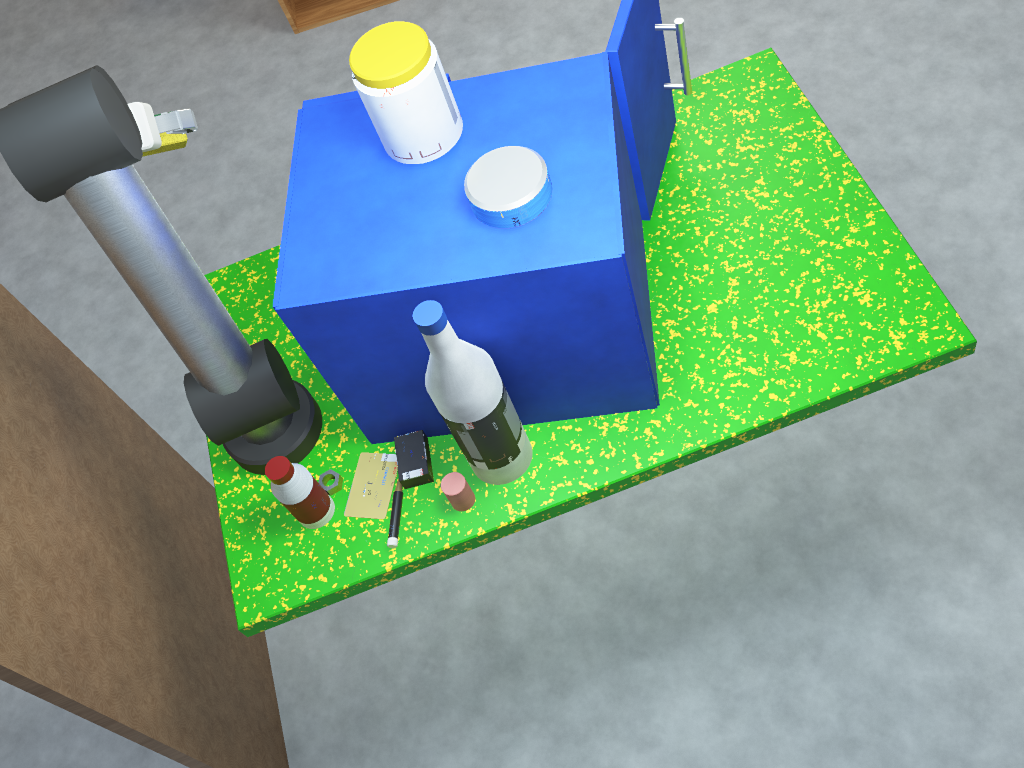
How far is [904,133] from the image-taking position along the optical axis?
2.230 metres

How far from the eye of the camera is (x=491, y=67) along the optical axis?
261.8 centimetres

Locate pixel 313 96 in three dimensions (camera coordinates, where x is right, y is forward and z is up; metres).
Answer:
(-0.494, 2.713, 0.716)

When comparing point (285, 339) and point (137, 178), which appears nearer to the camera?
point (137, 178)

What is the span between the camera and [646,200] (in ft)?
4.570

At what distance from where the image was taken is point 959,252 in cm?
205.5

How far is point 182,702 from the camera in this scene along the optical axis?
1532 millimetres

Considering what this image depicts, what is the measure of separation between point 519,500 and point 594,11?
1.733 meters

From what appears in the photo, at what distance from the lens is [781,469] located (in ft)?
6.269

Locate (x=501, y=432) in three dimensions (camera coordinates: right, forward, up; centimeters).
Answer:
(-1.1, 119.1, -5.3)

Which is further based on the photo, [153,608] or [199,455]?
[199,455]

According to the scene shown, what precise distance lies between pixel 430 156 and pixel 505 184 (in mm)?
119

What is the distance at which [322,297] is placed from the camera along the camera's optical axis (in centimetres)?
110.0

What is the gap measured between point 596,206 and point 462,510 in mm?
400

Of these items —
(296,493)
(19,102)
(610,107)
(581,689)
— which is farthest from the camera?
(581,689)

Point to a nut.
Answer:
(328,477)

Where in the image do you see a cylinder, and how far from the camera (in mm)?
[458,491], 1233 mm

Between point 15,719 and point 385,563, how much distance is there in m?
1.145

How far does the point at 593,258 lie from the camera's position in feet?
3.432
